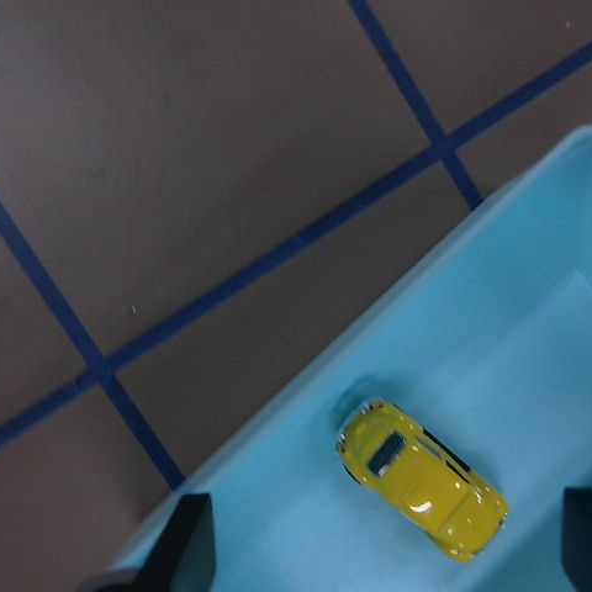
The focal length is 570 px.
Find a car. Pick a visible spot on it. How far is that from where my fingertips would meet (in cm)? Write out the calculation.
Where the fingertips would meet: pixel (383, 502), depth ≈ 16.0 cm
Car: pixel (386, 450), depth ≈ 31.5 cm
Ahead = object depth − fingertip depth = 31.5 − 16.0 = 15.5 cm
Right of the fingertips ≈ 1.3 cm
Down from the fingertips ≈ 2.7 cm
Distance = √(ahead² + right² + down²) = √(15.5² + 1.3² + 2.7²) = 15.8 cm
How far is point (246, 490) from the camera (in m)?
0.34
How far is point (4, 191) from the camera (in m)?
0.33
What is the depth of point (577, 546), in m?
0.14
